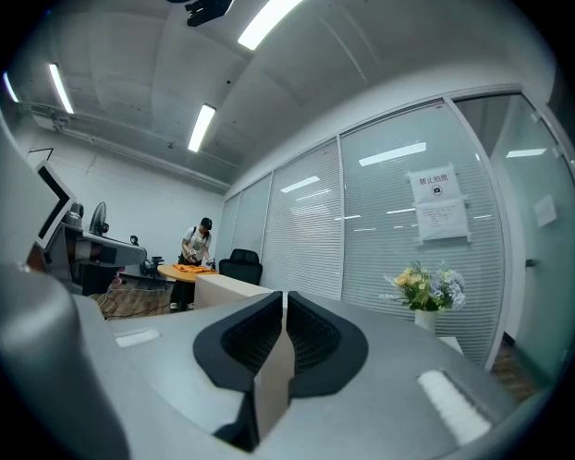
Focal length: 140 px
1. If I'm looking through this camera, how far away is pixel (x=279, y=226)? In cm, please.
161.8
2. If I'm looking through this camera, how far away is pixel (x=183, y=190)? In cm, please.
291.9
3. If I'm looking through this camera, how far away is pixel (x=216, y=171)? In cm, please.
334.6
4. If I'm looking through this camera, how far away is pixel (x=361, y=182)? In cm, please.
98.8
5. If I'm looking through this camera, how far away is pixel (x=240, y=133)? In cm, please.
253.6
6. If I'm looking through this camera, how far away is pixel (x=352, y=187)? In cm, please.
104.1
